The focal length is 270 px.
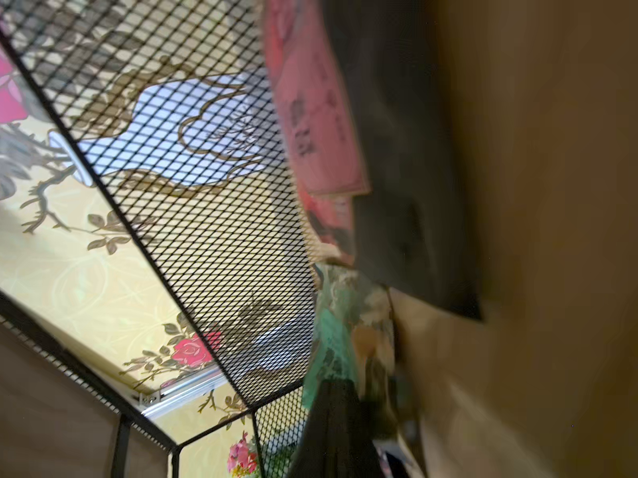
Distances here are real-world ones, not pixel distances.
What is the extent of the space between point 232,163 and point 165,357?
45.3 cm

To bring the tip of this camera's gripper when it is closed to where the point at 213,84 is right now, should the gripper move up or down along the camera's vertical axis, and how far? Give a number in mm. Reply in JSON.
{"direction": "up", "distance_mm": 217}

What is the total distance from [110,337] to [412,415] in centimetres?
59.1

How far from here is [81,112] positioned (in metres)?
0.29

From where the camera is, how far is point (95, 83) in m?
0.28

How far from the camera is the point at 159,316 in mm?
515

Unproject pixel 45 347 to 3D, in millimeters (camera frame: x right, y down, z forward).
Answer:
(-145, 54, 148)

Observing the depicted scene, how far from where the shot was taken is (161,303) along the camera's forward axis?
49.5 centimetres

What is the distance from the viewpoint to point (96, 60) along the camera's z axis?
27.0 centimetres

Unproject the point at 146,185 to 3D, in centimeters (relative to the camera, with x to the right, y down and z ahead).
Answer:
(-22.4, -6.5, 35.9)

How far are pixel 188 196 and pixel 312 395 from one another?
0.35 m

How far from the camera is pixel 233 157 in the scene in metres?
0.38

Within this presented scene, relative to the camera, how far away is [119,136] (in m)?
0.31

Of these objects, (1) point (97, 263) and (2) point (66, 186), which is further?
(1) point (97, 263)

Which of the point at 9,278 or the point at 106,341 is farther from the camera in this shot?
the point at 106,341

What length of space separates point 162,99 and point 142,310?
0.35 metres

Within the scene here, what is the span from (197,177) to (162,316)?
28.6 cm

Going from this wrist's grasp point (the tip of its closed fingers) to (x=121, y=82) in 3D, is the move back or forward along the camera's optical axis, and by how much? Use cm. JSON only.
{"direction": "forward", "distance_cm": 19.2}

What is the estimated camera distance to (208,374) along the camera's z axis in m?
0.68

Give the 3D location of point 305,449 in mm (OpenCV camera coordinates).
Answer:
(-3, 49, 67)

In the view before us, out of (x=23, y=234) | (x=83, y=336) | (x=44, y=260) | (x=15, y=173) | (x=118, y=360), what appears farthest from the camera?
(x=118, y=360)

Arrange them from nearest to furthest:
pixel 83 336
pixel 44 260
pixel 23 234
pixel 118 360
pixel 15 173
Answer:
pixel 15 173 < pixel 23 234 < pixel 44 260 < pixel 83 336 < pixel 118 360

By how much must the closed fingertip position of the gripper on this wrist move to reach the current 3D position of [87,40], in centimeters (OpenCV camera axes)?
(-21.9, -22.3, 16.4)

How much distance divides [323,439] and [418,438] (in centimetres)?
3.9

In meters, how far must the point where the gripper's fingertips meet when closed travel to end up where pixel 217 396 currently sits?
0.70

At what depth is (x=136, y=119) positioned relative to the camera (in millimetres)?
310

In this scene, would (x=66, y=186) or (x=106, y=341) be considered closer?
(x=66, y=186)
